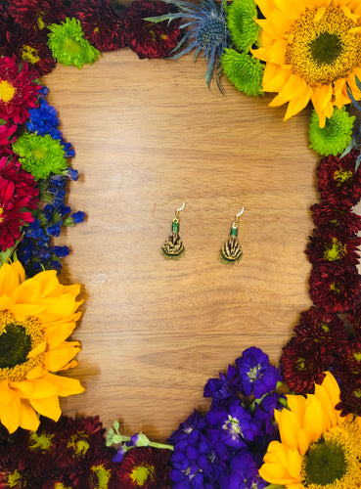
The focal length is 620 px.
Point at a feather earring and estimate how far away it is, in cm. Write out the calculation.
Position in the image: (174, 240)
Edge pixels: (170, 259), (183, 200)
Span in pixels = √((183 − 170)² + (259 − 200)²) = 60 px
Physical span ≈ 4.4 cm
Distance from the camera = focal length × physical span / span in pixels = 620 × 4.4 / 60 = 45.5 cm
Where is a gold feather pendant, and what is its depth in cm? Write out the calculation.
Position in the image: (231, 247)
Edge pixels: (229, 262), (236, 221)
Span in pixels = √((236 − 229)² + (262 − 221)²) = 42 px
Physical span ≈ 3.0 cm
Distance from the camera = focal length × physical span / span in pixels = 620 × 3.0 / 42 = 44.3 cm
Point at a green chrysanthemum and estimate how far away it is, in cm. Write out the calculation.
Position in the image: (40, 155)
Edge pixels: (14, 143), (66, 167)
Span in pixels = √((66 − 14)² + (167 − 143)²) = 57 px
Physical span ≈ 4.0 cm
Distance from the camera = focal length × physical span / span in pixels = 620 × 4.0 / 57 = 43.5 cm
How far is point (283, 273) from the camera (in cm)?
45.9
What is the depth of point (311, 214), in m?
0.46
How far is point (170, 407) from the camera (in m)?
0.46
